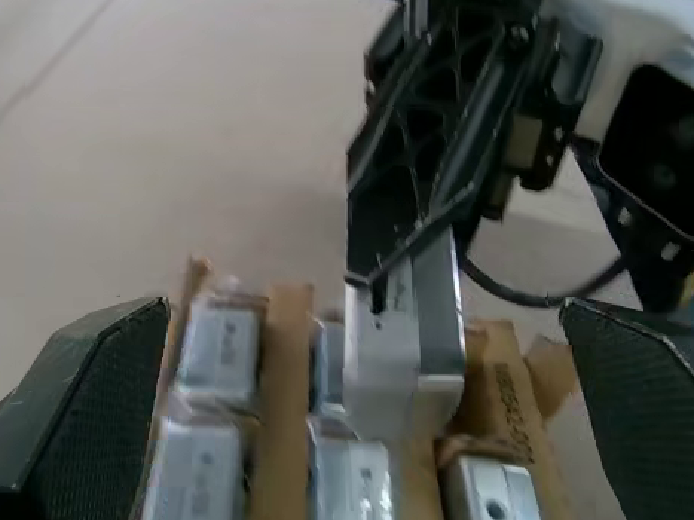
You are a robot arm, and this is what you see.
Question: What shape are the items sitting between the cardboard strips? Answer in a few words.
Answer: Rectangular blocks

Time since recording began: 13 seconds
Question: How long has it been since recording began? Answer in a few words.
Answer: 13 seconds

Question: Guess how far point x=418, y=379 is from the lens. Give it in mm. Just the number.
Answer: 128

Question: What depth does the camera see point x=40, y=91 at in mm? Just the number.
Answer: 349

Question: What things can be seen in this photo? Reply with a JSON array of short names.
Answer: ["silver-grey boxy devices", "cardboard dividers", "black robotic gripper", "black cable", "dark textured gripper fingers", "pale plain surface"]

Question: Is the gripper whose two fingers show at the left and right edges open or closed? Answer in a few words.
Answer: It is open.

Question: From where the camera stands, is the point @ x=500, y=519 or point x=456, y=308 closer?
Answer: point x=456, y=308

